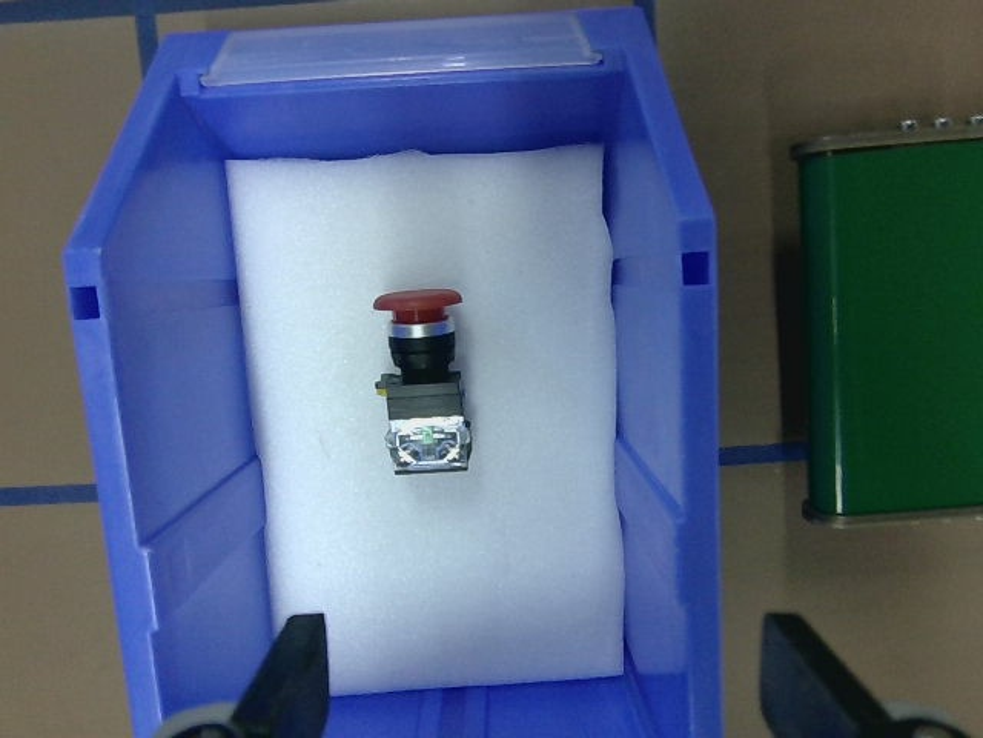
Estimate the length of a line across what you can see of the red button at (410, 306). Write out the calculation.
True size ≈ 3.0 cm
Edges: (374, 306), (446, 306)
Size in pixels = 446 - 374 = 72 px
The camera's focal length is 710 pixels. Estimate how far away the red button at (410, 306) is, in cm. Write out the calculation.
Distance from the camera = focal length * true size / size in pixels = 710 * 3.0 / 72 = 29.6 cm
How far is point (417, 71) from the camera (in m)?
0.28
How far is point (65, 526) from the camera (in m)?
0.37
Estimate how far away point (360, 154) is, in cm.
32.0
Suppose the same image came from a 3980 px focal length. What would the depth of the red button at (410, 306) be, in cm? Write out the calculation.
Distance from the camera = focal length * true size / size in pixels = 3980 * 3.0 / 72 = 165.8 cm
